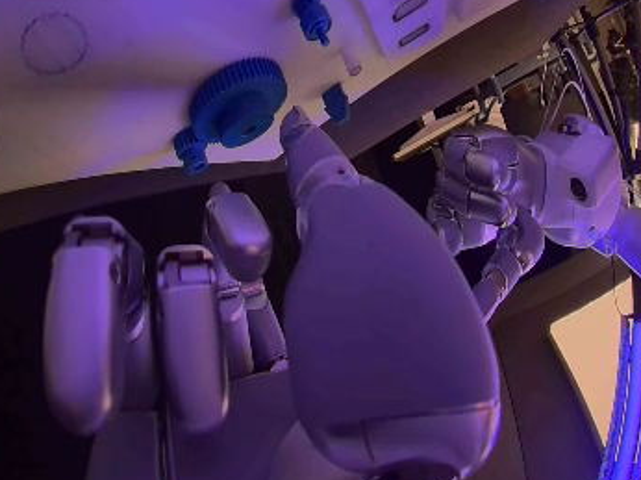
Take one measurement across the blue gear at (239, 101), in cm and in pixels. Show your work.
Actual span ≈ 5.7 cm
Edge pixels: (195, 132), (283, 73)
Apparent span = √((283 − 195)² + (132 − 73)²) = 106 px
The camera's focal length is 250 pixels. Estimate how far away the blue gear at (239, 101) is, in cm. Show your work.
Distance from the camera = focal length × actual span ÷ apparent span = 250 × 5.7 ÷ 106 = 13.4 cm
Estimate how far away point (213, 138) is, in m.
0.15
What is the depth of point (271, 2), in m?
0.09
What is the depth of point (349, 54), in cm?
14.4
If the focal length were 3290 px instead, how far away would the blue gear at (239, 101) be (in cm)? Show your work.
Distance from the camera = focal length × actual span ÷ apparent span = 3290 × 5.7 ÷ 106 = 176.9 cm
